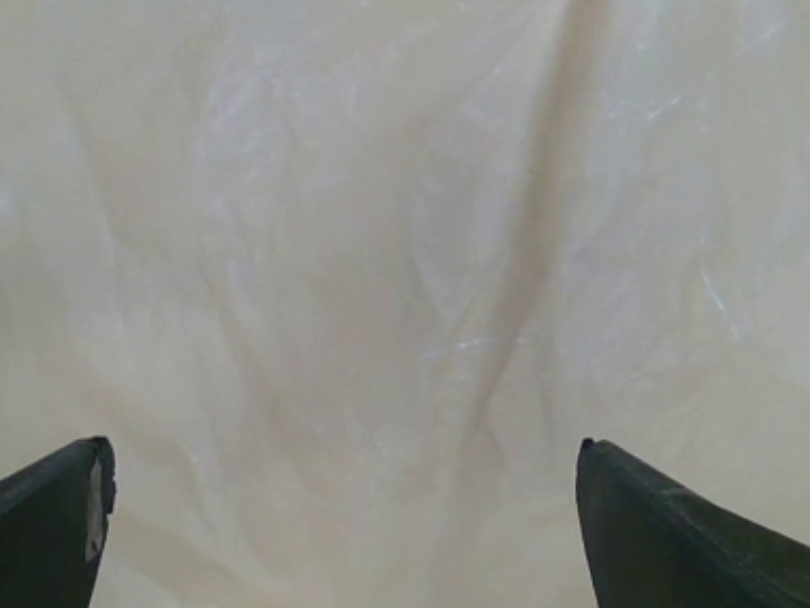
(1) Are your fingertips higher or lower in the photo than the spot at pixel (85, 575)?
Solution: higher
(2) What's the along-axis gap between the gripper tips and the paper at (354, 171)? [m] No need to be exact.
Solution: 0.16
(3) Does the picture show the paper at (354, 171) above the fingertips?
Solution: yes
